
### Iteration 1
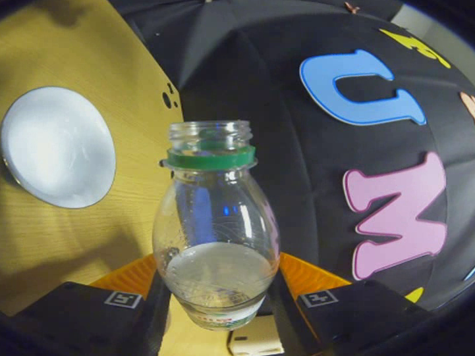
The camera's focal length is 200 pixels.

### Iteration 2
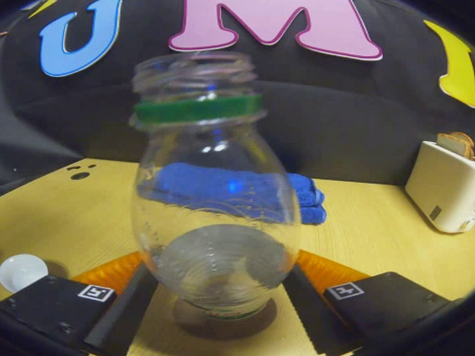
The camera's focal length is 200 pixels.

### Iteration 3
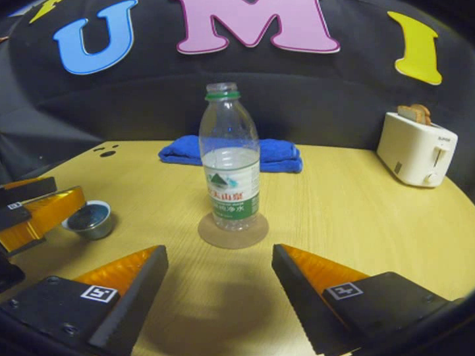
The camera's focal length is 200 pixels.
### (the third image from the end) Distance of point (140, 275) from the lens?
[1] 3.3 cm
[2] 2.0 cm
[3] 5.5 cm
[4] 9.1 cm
[4] 9.1 cm

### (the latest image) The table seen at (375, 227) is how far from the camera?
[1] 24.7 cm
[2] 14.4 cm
[1] 24.7 cm

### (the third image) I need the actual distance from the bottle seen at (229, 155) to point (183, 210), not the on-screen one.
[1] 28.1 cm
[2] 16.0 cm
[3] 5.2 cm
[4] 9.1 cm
[2] 16.0 cm

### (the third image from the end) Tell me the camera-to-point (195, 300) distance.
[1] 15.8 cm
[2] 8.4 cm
[2] 8.4 cm

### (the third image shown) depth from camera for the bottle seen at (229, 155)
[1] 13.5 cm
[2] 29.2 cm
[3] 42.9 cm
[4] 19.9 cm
[4] 19.9 cm

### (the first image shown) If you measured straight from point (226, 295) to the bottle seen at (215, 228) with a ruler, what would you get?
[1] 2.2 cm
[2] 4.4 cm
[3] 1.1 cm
[2] 4.4 cm

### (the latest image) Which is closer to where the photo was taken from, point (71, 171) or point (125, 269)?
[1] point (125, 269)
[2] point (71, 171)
[1] point (125, 269)

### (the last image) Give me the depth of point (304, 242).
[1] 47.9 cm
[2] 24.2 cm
[2] 24.2 cm

